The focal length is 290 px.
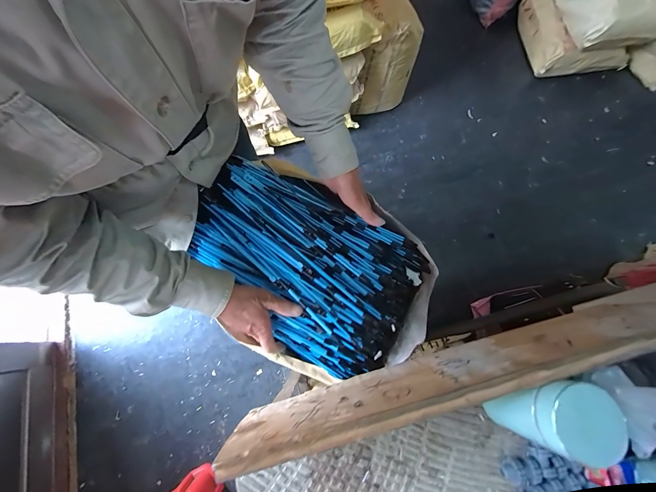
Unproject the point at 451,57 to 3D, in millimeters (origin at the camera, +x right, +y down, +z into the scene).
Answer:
(788, -1199, 1827)

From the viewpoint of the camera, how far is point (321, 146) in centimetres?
38.5

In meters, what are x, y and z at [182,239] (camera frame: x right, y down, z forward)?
(-0.219, -0.010, 0.431)

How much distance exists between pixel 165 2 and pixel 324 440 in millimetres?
319

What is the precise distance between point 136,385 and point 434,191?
134.1cm

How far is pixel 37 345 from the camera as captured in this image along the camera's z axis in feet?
3.190

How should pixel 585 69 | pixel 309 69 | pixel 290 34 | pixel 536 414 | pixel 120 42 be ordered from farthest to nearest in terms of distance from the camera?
pixel 585 69, pixel 309 69, pixel 290 34, pixel 536 414, pixel 120 42

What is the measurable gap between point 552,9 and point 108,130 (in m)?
1.869

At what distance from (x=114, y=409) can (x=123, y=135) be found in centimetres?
111.2

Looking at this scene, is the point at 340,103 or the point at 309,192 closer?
the point at 340,103

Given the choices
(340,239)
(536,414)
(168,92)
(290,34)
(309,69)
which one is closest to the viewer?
(168,92)

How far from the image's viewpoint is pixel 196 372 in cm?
100.3

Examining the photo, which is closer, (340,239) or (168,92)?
(168,92)

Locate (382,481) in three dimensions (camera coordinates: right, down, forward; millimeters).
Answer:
(60, 259, 316)

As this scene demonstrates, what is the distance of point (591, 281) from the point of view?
1.107 m

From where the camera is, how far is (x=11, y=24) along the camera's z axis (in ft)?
0.387

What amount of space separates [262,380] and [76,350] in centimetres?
65.3

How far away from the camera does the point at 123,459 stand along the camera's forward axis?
0.911 metres

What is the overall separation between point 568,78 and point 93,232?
1.952 meters

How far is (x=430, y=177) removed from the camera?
1255 millimetres

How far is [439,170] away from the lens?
1265 millimetres

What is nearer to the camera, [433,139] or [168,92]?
[168,92]

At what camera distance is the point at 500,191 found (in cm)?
123.6
